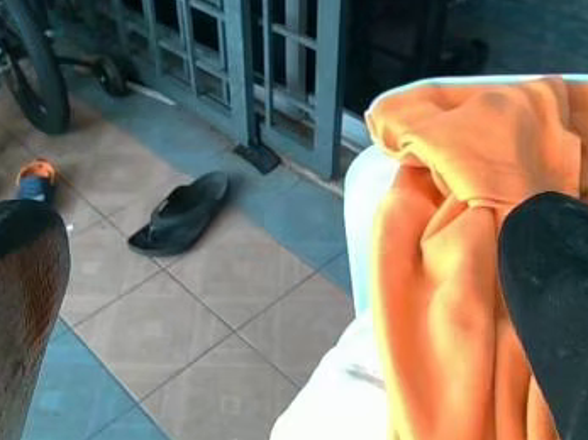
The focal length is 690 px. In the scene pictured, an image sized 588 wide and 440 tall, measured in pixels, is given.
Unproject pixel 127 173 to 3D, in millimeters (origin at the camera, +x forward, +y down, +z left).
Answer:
(1319, -91, 321)

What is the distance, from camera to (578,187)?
331mm

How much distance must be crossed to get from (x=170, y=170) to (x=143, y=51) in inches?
12.35

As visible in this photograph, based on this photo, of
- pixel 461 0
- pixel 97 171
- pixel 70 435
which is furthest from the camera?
pixel 97 171

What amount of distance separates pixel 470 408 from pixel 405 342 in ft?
0.106

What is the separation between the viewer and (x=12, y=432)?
8.1 centimetres

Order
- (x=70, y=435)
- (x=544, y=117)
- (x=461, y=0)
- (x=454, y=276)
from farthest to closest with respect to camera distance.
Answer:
1. (x=461, y=0)
2. (x=70, y=435)
3. (x=544, y=117)
4. (x=454, y=276)

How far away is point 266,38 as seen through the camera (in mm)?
1208

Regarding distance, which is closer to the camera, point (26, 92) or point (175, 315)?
point (175, 315)

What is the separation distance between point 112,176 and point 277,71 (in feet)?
1.225

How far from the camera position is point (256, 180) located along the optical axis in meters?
1.302

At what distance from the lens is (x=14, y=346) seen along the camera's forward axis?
0.078 meters

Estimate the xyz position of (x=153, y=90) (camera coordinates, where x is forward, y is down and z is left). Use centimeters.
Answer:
(149.5, -28.5, 30.8)

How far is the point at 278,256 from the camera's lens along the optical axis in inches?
46.11

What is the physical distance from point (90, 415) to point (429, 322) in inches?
32.33

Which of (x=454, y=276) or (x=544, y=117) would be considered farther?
(x=544, y=117)

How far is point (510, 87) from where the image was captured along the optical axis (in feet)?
1.172

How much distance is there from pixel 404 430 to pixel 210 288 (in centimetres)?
90.9

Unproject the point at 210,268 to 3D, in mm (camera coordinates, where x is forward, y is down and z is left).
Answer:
(1154, 80, 139)

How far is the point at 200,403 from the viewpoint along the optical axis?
98.6 centimetres

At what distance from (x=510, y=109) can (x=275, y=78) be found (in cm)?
98.6

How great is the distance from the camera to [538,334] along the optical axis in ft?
0.306

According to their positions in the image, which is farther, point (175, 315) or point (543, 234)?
point (175, 315)
